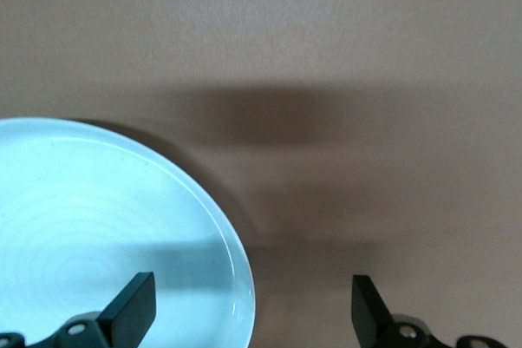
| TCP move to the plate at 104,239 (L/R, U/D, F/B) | 8 cm left, 2 cm up and 2 cm forward |
